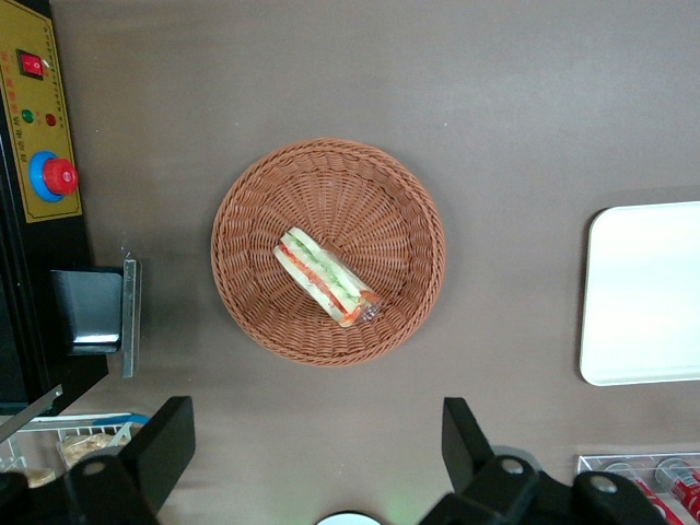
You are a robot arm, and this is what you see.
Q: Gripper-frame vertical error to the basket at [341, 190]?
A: Up by 86 mm.
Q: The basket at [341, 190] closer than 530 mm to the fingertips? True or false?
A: True.
